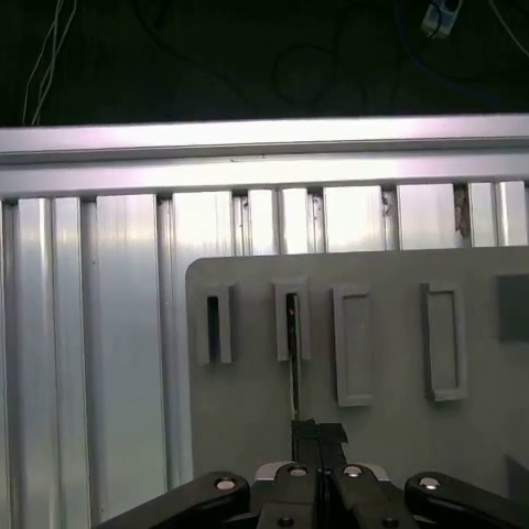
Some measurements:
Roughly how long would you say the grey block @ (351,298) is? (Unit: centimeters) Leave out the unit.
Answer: 5.8
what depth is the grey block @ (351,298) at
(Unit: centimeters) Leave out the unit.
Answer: 21.5
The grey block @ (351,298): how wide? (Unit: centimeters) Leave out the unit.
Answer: 1.8
